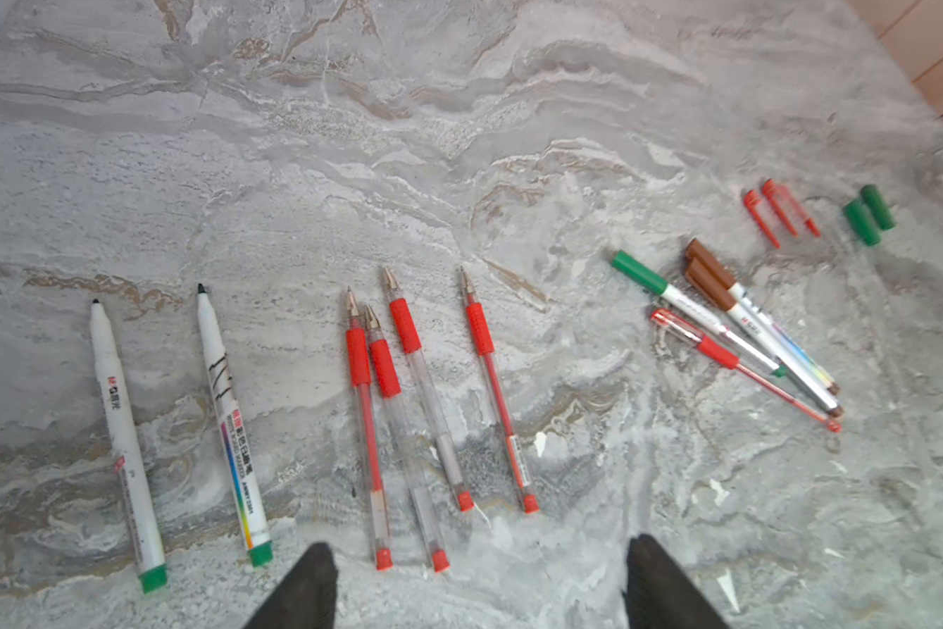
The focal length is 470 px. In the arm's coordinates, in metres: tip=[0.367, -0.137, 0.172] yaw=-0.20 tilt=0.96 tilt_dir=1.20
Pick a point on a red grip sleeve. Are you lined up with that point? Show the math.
Red grip sleeve: at (406, 330)
Spot straight below the gripper: (397, 559)
Offset right in the picture ≈ -0.005 m
Offset up in the picture ≈ 0.108 m
Picture right, in the arm's axes = (cos(yaw), sin(yaw)) = (cos(-0.20), sin(-0.20)) = (0.980, -0.199)
Picture up, in the arm's axes = (-sin(yaw), cos(yaw)) = (0.199, 0.980)
Move = offset right * picture right + offset up * picture up = -0.005 * (0.980, -0.199) + 0.108 * (0.199, 0.980) = (0.017, 0.107) m
Goal = tip + move = (0.367, -0.137) + (0.017, 0.107) = (0.384, -0.030) m
Length of the move = sqrt(0.017^2 + 0.107^2) = 0.108 m
Lined up (within 0.02 m)? 0.108 >= 0.02, so no
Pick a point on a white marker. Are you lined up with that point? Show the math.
White marker: at (144, 530)
Spot straight below the gripper: (397, 559)
Offset right in the picture ≈ -0.110 m
Offset up in the picture ≈ 0.011 m
Picture right, in the arm's axes = (cos(yaw), sin(yaw)) = (cos(-0.20), sin(-0.20)) = (0.980, -0.199)
Picture up, in the arm's axes = (-sin(yaw), cos(yaw)) = (0.199, 0.980)
Move = offset right * picture right + offset up * picture up = -0.110 * (0.980, -0.199) + 0.011 * (0.199, 0.980) = (-0.106, 0.033) m
Goal = tip + move = (0.367, -0.137) + (-0.106, 0.033) = (0.261, -0.104) m
Length of the move = sqrt((-0.106)^2 + 0.033^2) = 0.111 m
Lined up (within 0.02 m)? 0.111 >= 0.02, so no
